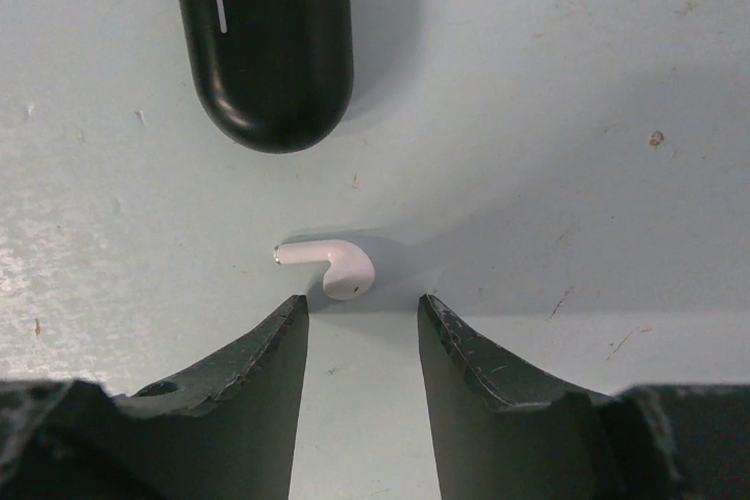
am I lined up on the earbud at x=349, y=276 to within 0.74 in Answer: Yes
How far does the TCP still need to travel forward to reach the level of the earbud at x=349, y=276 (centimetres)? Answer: 0.5 cm
